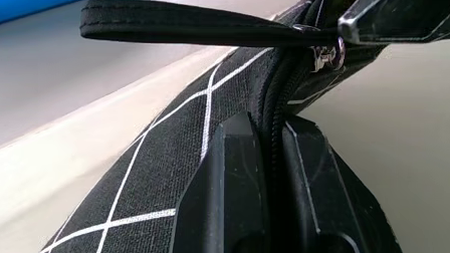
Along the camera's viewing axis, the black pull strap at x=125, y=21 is 0.085 metres out.
